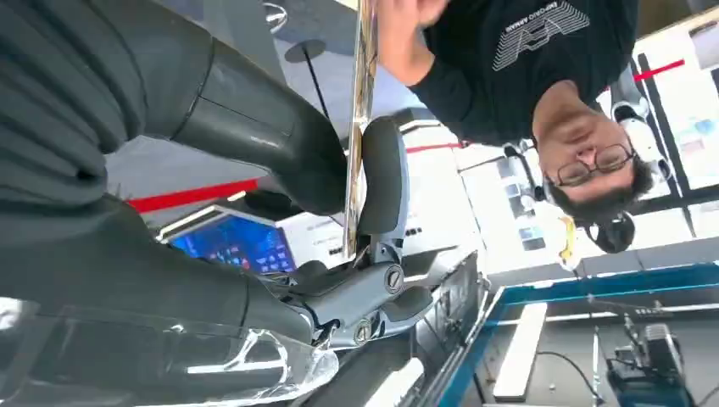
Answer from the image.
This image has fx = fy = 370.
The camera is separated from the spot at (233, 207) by 4 ft.
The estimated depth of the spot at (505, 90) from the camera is 3 ft.
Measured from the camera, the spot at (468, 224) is 16 ft away.
